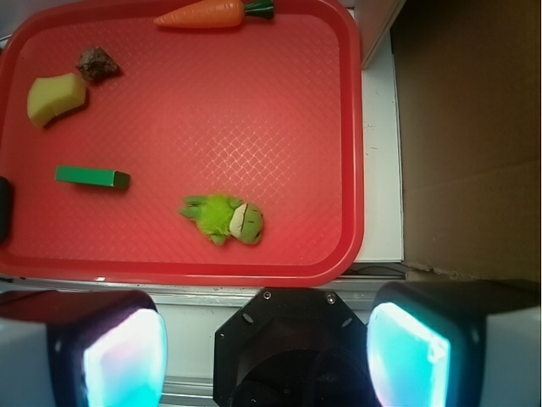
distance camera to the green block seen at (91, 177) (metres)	0.259
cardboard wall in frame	Y
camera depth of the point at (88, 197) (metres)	0.290
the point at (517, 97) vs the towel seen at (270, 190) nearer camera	No towel visible
